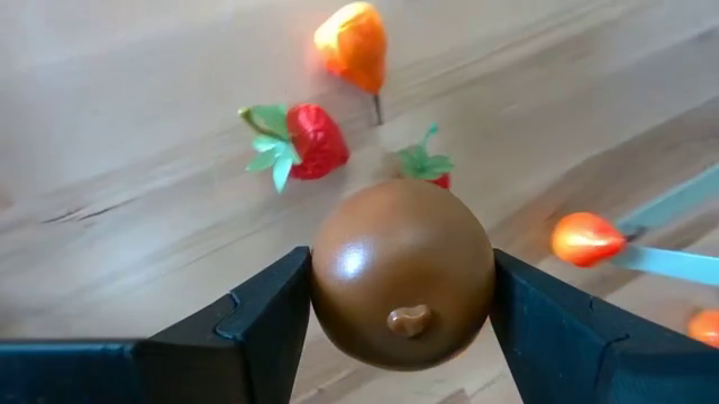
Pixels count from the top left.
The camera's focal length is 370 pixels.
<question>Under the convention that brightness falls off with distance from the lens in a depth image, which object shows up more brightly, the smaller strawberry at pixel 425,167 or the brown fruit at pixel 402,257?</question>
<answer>The brown fruit.</answer>
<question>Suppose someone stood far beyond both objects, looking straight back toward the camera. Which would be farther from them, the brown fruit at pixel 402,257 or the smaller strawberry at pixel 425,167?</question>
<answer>The brown fruit.</answer>
